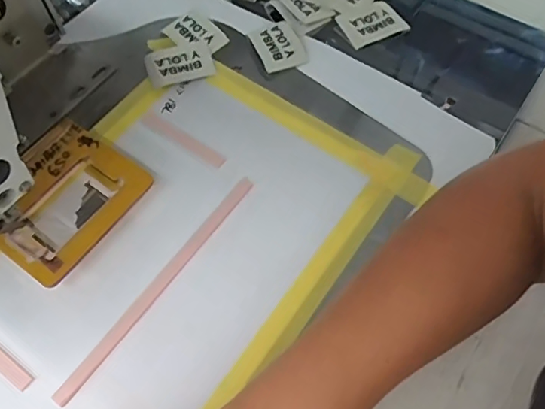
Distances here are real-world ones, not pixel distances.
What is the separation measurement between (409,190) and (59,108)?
10.89 inches

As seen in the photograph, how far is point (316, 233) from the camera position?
39.0 cm

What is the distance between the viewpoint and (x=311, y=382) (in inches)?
10.51

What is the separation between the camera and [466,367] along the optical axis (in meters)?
0.343

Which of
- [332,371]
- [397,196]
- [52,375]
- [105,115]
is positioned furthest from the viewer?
[105,115]

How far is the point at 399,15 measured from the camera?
47.4 cm

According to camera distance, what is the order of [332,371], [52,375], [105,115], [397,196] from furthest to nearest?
[105,115]
[397,196]
[52,375]
[332,371]

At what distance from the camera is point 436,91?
17.04 inches

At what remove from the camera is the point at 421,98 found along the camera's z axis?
0.432 meters

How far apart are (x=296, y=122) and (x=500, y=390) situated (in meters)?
0.246

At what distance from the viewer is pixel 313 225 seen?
1.282ft

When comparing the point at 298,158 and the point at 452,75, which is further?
the point at 452,75

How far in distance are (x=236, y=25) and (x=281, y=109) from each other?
10.8 centimetres

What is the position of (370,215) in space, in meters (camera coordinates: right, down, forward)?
(0.073, 0.008, 0.377)

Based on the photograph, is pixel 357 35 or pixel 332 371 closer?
pixel 332 371

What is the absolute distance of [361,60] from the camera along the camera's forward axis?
0.450 m

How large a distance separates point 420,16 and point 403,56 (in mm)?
53

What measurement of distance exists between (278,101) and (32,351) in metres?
0.264

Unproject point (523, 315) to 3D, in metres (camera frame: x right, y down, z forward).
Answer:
(0.179, 0.079, 0.363)

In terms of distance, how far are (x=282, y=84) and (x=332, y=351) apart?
247mm

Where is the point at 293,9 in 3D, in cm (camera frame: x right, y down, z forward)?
(1.9, -18.3, 47.5)

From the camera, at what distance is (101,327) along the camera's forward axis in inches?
13.77

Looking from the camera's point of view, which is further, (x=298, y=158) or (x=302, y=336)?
(x=298, y=158)
